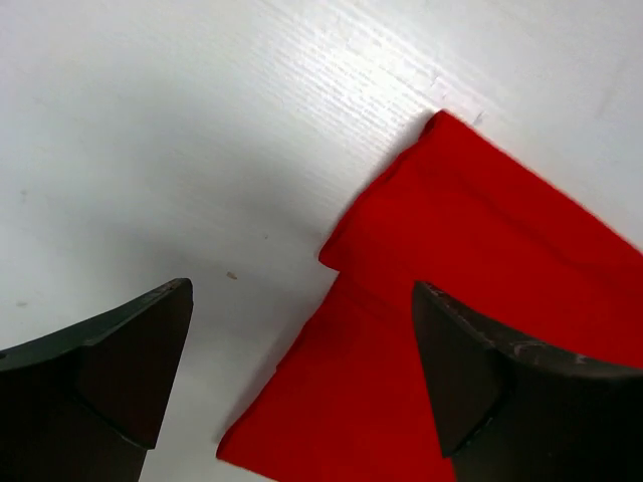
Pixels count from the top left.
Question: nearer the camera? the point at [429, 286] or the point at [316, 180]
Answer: The point at [429, 286]

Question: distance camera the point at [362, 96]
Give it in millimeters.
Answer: 193 millimetres

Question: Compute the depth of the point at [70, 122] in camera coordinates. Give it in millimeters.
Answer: 193 millimetres

